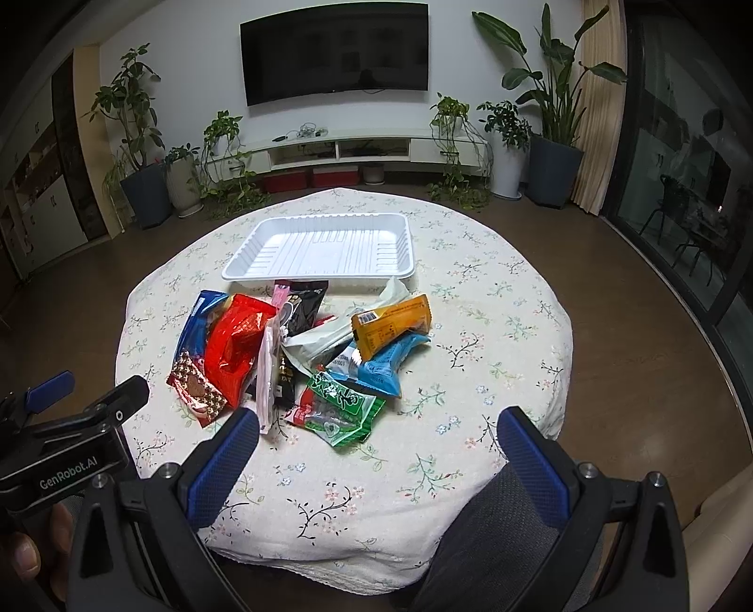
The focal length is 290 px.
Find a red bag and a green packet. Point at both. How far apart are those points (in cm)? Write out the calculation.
Red bag: pixel (234, 342), depth ≈ 27.0 cm
Green packet: pixel (338, 413), depth ≈ 25.6 cm
Gap across the image ≈ 12.7 cm
Depth gap = 27.0 − 25.6 = 1.4 cm
Straight-line distance = √(gap across the image² + depth gap²) = √(12.7² + 1.4²) = 12.8 cm
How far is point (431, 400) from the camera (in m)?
0.277
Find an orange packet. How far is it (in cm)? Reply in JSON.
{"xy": [375, 328], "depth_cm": 26.1}
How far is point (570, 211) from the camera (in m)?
1.962
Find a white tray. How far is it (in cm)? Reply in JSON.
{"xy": [359, 245], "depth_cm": 48.4}
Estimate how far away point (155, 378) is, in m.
0.308
